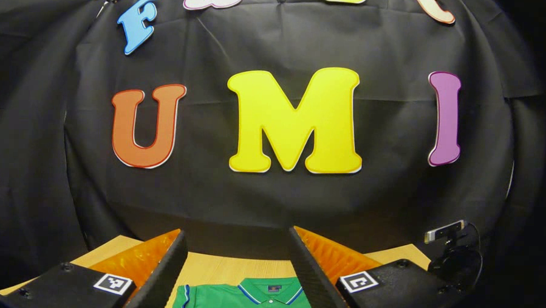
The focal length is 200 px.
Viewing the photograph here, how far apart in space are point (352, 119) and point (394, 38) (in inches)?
13.53

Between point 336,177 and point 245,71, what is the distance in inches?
15.10

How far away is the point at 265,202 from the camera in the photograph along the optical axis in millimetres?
492

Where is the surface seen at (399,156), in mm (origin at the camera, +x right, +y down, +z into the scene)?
(344, 17, 445)

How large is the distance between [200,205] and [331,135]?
16.00 inches

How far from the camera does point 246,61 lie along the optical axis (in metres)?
0.439

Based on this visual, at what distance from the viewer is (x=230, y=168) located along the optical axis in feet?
1.582

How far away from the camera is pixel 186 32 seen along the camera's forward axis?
42.9cm

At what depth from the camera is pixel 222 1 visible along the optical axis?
0.399 metres

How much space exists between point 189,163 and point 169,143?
86 mm

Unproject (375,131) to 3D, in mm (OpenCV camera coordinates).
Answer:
(271, -59, 461)

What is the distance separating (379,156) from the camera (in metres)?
0.465

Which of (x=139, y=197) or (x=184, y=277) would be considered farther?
(x=139, y=197)

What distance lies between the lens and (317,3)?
1.297ft

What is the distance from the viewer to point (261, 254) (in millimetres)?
532

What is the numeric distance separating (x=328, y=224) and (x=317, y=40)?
56.4cm

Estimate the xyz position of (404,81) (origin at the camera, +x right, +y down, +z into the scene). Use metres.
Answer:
(0.383, -0.215, 0.424)

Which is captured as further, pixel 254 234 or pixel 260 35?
pixel 254 234

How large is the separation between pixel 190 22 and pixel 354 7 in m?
0.518

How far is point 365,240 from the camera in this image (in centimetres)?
50.2
